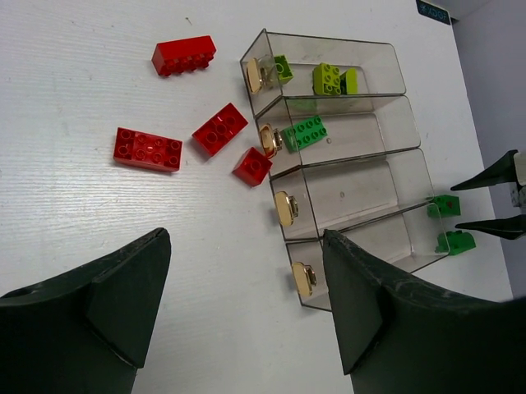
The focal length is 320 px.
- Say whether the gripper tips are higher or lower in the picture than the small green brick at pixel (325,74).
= lower
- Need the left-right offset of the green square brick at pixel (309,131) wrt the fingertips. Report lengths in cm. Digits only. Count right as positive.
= 7.3
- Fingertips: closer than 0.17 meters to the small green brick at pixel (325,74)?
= no
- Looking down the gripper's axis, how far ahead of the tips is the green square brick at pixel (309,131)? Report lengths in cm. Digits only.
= 25.9
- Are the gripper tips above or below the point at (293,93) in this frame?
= below
